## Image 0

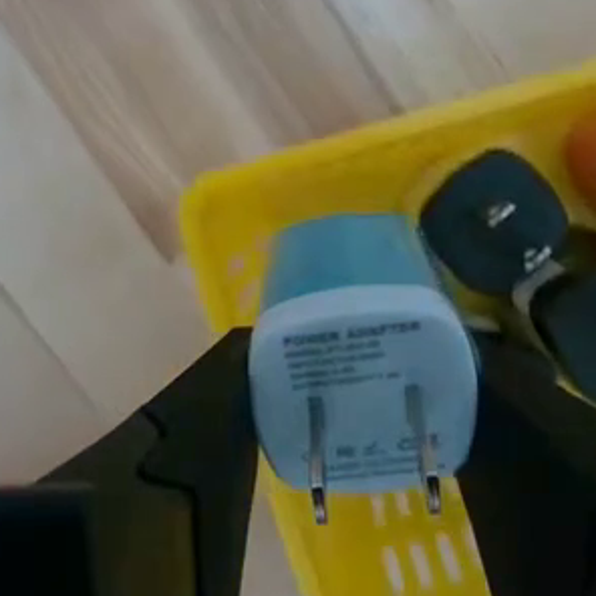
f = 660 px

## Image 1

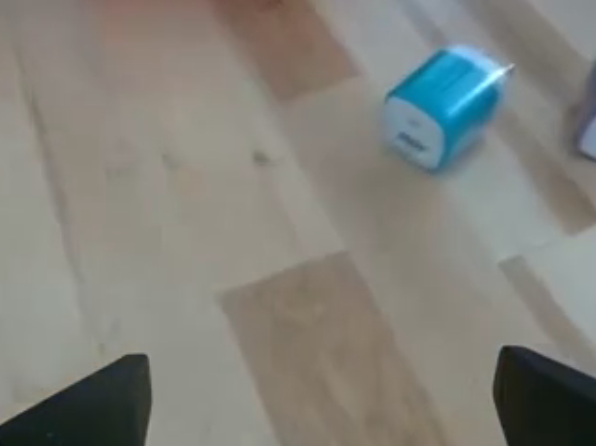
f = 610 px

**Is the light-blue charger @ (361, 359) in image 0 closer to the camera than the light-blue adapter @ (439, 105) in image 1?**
Yes.

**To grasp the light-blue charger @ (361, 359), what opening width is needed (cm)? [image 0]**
3 cm.

